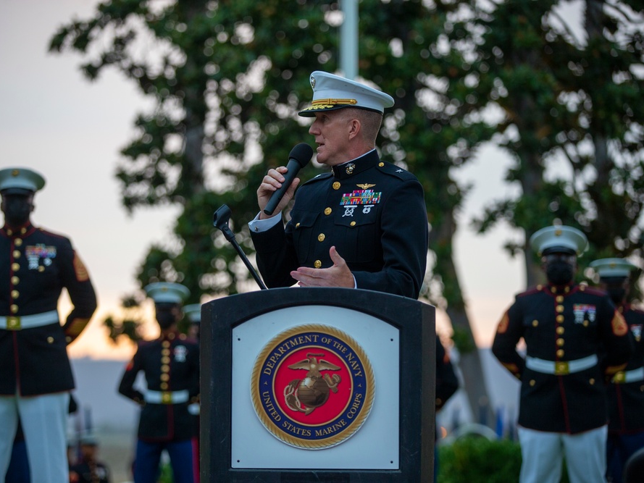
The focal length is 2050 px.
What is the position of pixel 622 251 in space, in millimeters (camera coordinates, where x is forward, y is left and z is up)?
(25977, -3806, -128)

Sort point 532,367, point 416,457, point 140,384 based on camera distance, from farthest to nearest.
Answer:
1. point 140,384
2. point 532,367
3. point 416,457

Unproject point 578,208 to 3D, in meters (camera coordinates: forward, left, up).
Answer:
(25.60, -3.20, 0.41)

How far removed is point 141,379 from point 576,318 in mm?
18062

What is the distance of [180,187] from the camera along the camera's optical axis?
3011cm

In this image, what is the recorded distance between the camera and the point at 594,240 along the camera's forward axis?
2587 centimetres

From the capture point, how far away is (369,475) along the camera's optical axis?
558cm

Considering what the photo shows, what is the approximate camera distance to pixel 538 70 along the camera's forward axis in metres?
26.8

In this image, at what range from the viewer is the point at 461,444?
80.1 feet

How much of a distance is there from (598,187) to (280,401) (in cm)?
2147

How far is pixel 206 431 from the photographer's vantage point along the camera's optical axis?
18.7ft

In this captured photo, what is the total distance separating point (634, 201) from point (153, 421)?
959 centimetres

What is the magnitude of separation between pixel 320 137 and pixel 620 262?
11.6 metres

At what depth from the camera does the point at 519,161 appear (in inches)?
1098

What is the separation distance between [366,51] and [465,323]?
240 inches

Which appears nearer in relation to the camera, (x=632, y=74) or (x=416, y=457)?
(x=416, y=457)

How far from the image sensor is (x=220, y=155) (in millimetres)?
29679

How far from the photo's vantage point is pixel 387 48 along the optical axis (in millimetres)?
25646

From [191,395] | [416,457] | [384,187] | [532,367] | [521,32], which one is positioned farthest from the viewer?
[521,32]

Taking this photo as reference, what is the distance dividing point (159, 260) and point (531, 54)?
19.1 ft

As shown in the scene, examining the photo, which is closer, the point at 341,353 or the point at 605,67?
the point at 341,353

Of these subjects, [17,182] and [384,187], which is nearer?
[384,187]

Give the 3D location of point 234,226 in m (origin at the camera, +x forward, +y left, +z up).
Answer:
(26.81, 1.15, 0.20)
